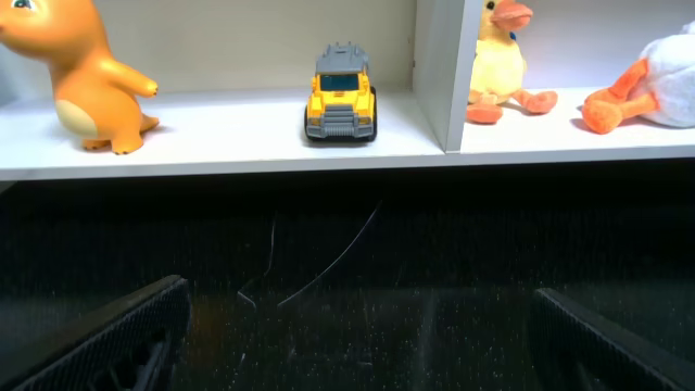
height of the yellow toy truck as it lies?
6.6 cm.
